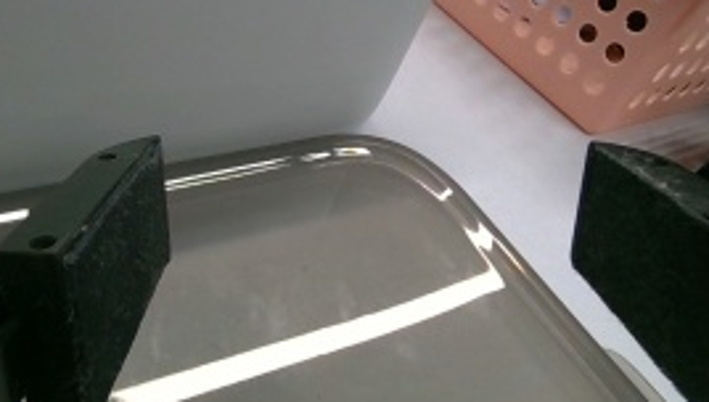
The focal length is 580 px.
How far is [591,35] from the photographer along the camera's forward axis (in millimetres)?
263

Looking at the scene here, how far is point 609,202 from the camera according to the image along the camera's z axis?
0.093m

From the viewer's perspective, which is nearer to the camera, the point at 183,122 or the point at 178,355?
the point at 178,355

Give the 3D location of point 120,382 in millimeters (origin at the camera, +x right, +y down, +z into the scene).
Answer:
(-52, 40, 126)

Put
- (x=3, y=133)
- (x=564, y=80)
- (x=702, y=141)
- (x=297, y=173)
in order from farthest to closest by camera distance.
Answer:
(x=702, y=141), (x=564, y=80), (x=297, y=173), (x=3, y=133)

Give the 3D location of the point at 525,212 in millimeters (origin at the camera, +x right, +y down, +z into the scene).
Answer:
(62, 4, 217)

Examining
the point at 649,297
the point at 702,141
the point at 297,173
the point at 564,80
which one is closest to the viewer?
the point at 649,297

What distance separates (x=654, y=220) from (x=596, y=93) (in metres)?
0.196

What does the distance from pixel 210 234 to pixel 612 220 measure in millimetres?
106

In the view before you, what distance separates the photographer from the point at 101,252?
6.9 centimetres

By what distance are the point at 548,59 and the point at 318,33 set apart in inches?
6.15

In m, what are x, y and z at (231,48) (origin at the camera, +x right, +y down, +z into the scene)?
(-0.032, -0.039, 0.145)

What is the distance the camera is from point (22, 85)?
121 mm

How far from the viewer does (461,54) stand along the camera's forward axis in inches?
11.41

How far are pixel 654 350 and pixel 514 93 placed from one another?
0.208 m

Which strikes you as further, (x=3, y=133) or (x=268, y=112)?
(x=268, y=112)

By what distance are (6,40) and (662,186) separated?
122 mm

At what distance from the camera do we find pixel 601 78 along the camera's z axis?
0.256 metres

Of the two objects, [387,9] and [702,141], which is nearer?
[387,9]

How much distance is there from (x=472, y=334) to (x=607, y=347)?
0.157 feet

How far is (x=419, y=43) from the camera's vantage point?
0.933 ft

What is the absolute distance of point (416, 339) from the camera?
0.159 metres

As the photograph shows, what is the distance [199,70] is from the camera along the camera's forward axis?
144 mm
